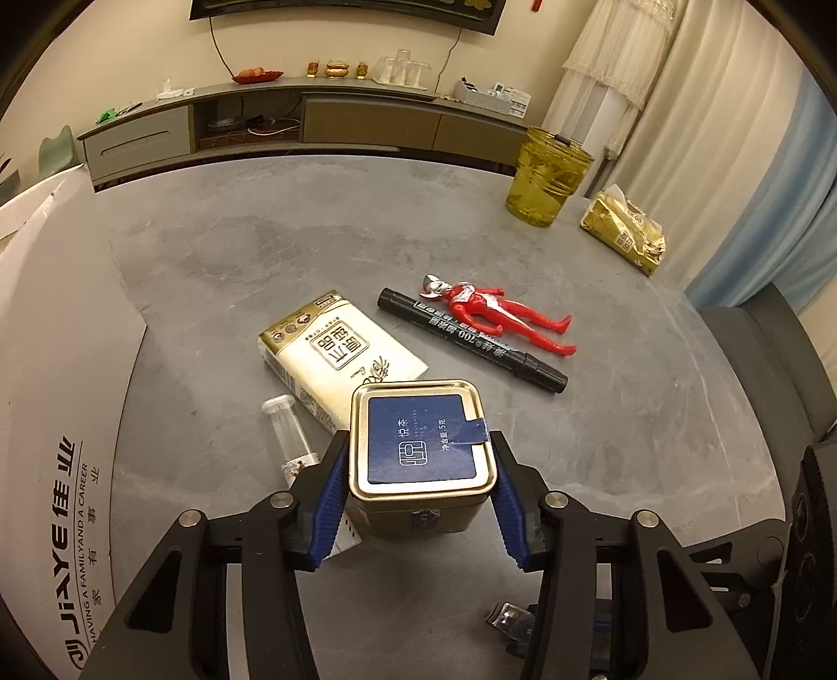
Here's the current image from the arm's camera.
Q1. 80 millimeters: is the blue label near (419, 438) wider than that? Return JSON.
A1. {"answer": false}

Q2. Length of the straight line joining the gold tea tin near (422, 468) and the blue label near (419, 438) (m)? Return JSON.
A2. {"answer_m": 0.010}

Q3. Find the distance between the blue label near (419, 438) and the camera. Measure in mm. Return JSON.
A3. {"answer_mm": 100}

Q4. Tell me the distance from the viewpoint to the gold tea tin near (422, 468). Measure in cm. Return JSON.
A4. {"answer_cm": 9.3}

